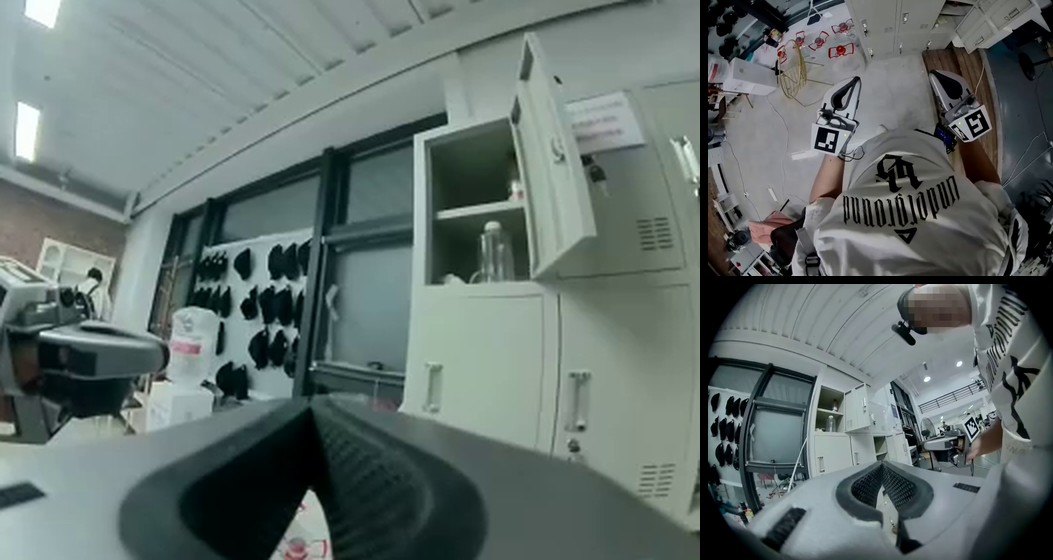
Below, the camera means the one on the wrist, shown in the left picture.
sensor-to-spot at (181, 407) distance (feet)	4.9
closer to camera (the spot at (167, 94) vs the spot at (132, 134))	spot at (167, 94)
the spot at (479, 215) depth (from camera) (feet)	2.4
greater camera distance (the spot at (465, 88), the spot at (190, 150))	spot at (190, 150)
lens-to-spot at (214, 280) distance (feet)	8.8
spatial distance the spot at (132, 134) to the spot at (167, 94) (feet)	2.7
